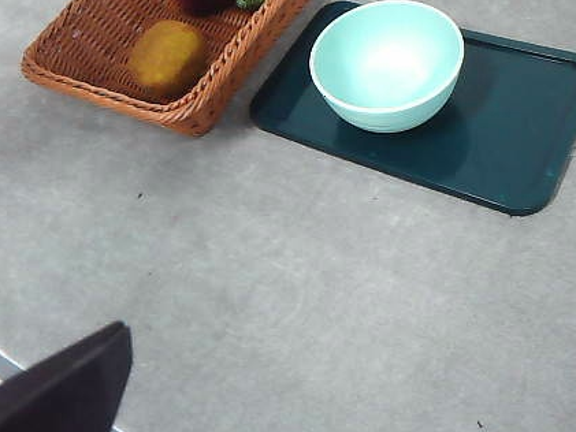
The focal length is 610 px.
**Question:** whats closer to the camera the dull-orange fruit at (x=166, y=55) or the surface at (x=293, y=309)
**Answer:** the surface at (x=293, y=309)

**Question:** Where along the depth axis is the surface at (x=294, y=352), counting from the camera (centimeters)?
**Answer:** ~42.3 cm

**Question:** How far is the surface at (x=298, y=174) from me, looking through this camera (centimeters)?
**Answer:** ~50.1 cm

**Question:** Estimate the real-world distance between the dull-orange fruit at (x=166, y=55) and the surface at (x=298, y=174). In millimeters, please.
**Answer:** ~154 mm

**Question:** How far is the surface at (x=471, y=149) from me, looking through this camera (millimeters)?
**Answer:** ~470 mm

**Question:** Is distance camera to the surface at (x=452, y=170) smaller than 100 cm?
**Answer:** yep

